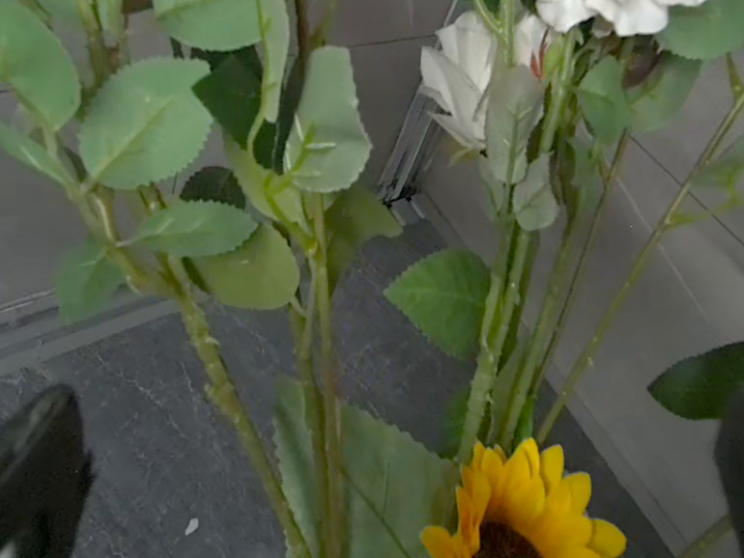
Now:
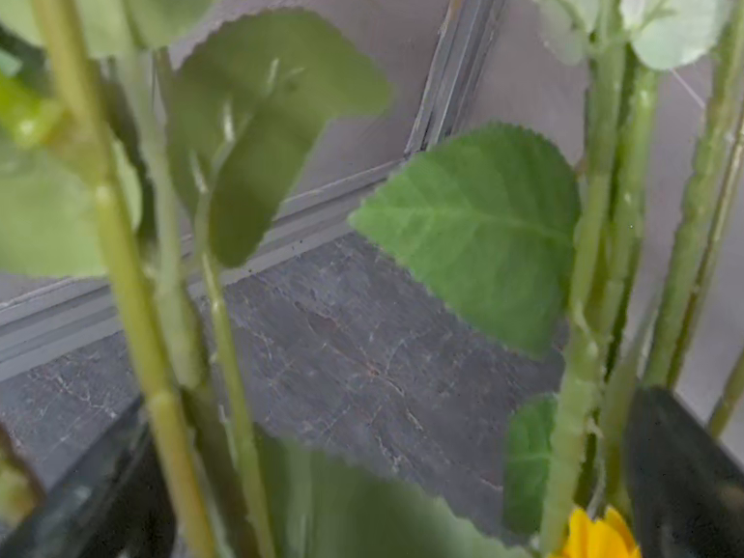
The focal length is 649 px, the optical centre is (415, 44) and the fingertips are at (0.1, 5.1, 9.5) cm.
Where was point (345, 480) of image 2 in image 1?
[357, 419]
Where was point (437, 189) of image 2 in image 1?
[422, 280]
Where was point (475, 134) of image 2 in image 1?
[444, 255]
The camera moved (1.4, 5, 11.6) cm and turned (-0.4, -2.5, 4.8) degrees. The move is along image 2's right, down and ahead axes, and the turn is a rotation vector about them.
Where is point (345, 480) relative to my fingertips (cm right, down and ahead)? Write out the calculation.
Match in image 1: (357, 419)
Lens distortion: small, but non-square pixels can throw off triangulation
Depth by eye ≈ 12.8 cm
Right of the camera ≈ -1.4 cm
Down from the camera ≈ 8.0 cm
Offset = (right, down, depth) - fingertips = (-1.4, 8.0, 12.8) - (0.1, 5.1, 9.5) = (-1.5, 2.9, 3.3) cm
Between the fingers? no
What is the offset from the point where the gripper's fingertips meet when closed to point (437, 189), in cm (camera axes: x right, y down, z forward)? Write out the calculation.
Match in image 1: (422, 280)
Lens distortion: small, but non-square pixels can throw off triangulation
Depth by eye ≈ 9.8 cm
Right of the camera ≈ 0.3 cm
Down from the camera ≈ 2.0 cm
Offset = (right, down, depth) - fingertips = (0.3, 2.0, 9.8) - (0.1, 5.1, 9.5) = (0.2, -3.1, 0.3) cm
Between the fingers? no
